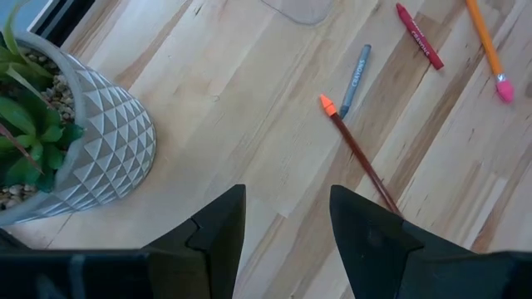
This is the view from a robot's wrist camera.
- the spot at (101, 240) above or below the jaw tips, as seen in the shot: below
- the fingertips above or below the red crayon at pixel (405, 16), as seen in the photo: below
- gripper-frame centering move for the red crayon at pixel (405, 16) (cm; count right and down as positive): (+14, -10)
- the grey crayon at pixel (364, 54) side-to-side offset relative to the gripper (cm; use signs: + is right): +10
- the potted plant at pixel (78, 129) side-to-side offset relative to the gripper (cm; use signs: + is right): -13
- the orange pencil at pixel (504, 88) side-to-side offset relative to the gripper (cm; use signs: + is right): +25
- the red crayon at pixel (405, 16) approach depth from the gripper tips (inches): 9
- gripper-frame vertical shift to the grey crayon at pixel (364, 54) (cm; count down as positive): -6
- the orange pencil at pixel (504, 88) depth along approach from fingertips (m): 0.20
